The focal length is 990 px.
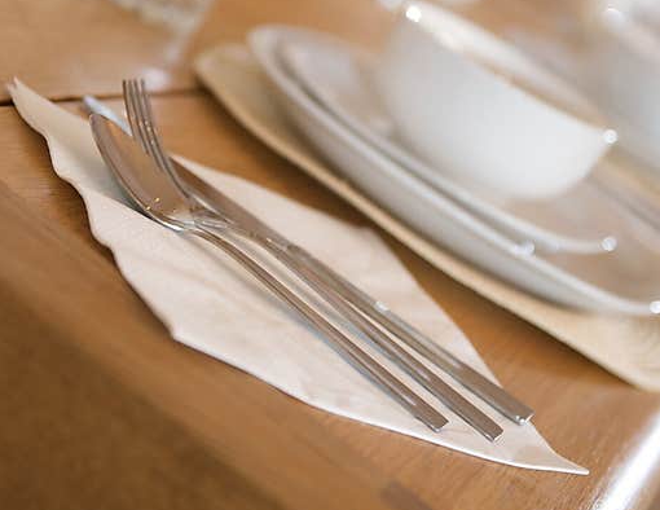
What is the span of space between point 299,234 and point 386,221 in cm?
6

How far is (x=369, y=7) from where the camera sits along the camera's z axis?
1.05m

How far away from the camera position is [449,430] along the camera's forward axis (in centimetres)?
35

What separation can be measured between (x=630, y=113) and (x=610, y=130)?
0.63 m

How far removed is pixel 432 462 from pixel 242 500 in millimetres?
82

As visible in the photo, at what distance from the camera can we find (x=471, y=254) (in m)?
0.48

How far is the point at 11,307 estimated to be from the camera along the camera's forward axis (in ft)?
0.93

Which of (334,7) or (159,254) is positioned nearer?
(159,254)

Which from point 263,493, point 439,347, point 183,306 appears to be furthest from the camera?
point 439,347

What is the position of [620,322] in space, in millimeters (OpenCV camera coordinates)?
(155, 36, 529)

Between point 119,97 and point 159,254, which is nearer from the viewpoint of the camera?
point 159,254

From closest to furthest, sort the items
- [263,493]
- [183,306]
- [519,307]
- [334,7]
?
1. [263,493]
2. [183,306]
3. [519,307]
4. [334,7]

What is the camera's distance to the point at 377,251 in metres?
0.47

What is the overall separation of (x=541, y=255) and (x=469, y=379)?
14cm

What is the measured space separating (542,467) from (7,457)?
184mm

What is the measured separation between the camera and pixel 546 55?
119 centimetres

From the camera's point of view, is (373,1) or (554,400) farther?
(373,1)

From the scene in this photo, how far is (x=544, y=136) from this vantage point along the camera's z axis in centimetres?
50

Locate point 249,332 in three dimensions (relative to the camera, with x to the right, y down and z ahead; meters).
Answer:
(-0.03, 0.03, 0.33)

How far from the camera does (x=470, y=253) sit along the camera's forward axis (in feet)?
1.58

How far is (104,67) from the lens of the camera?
0.51m

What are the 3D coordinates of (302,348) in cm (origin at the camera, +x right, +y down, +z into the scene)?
(-1, 3, 34)

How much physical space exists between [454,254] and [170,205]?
17 centimetres
